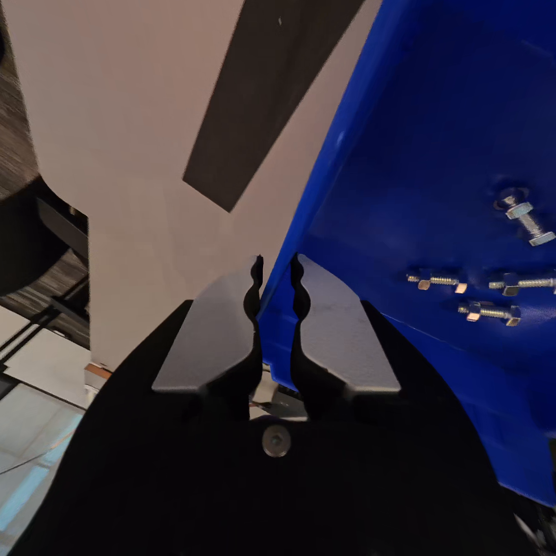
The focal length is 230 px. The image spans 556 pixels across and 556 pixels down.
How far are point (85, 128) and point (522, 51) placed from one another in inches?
10.93

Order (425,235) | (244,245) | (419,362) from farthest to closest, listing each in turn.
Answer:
(244,245) > (425,235) > (419,362)

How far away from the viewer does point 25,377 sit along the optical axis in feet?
10.842

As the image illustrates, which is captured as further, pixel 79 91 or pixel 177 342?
pixel 79 91

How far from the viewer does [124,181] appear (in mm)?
219

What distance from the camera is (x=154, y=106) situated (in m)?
0.163

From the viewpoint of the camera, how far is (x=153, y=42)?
138mm

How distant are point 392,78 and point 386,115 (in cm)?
1.5

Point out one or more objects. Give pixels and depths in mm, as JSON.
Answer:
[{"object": "dark strip", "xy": [255, 105], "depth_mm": 145}, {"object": "blue plastic bin", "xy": [421, 150], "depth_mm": 130}, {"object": "beige table", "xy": [135, 120], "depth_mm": 174}]

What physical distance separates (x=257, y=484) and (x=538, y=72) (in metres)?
0.179

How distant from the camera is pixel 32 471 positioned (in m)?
3.050

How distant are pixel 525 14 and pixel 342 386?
15.5 cm

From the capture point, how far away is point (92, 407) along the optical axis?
0.058 m

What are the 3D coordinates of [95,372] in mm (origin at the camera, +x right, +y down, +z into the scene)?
(-927, 481, 1183)

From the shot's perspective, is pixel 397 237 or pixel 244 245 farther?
pixel 244 245

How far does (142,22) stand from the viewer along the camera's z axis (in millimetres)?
132

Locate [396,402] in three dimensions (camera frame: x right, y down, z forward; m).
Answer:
(0.030, 0.032, 0.060)

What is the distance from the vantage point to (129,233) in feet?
0.899
